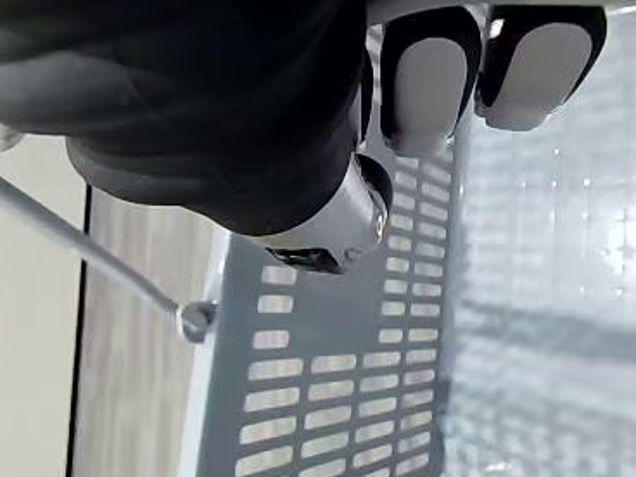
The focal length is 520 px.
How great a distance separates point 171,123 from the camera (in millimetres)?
64

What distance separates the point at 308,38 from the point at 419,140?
63mm

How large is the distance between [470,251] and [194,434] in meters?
0.197

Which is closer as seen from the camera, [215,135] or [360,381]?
[215,135]

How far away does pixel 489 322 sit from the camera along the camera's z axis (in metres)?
0.329

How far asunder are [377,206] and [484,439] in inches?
9.86

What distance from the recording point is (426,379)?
34.5cm

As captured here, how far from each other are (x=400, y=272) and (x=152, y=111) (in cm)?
27.8

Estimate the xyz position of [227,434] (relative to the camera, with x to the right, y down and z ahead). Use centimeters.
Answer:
(-4.3, 9.2, 25.3)

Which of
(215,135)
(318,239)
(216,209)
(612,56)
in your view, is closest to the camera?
(215,135)

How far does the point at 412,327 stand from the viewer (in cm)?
33.9

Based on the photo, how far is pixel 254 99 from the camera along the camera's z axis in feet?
0.211

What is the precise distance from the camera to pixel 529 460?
305mm

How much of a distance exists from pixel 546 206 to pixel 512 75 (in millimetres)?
223

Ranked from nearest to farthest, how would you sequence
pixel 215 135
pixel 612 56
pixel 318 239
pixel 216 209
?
pixel 215 135 < pixel 216 209 < pixel 318 239 < pixel 612 56

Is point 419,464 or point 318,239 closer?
point 318,239

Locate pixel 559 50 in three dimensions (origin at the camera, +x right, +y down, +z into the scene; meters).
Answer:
(0.046, -0.036, 0.097)

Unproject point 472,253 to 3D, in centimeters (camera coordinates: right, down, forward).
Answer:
(10.0, 0.9, 33.5)

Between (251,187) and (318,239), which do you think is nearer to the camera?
(251,187)

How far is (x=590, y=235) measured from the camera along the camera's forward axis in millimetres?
290

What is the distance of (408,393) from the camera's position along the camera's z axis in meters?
0.337

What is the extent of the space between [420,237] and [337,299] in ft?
0.241

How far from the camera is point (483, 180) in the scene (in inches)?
12.90
